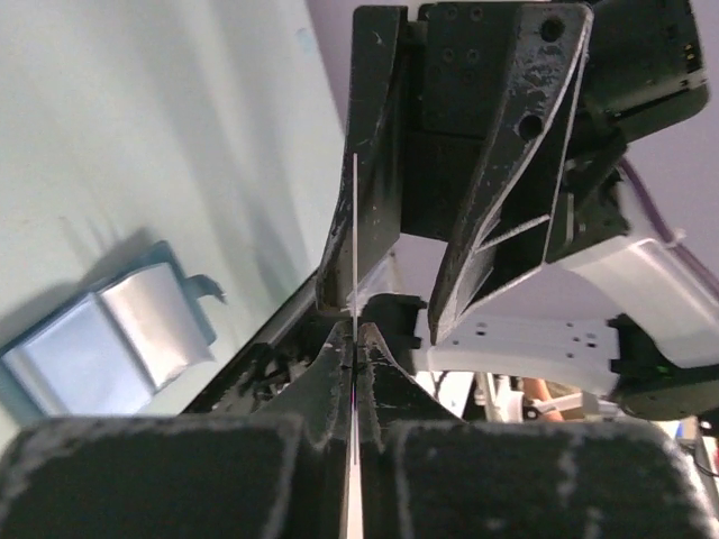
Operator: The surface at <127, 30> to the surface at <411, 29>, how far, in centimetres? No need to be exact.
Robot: 31 cm.
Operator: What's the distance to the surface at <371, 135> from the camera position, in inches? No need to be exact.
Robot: 7 in.
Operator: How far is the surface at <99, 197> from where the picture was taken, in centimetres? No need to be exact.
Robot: 36 cm.
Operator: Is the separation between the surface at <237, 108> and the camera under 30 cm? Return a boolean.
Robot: False
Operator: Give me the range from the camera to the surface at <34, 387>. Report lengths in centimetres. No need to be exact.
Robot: 30 cm.
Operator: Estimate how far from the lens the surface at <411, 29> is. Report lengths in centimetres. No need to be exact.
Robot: 19 cm.
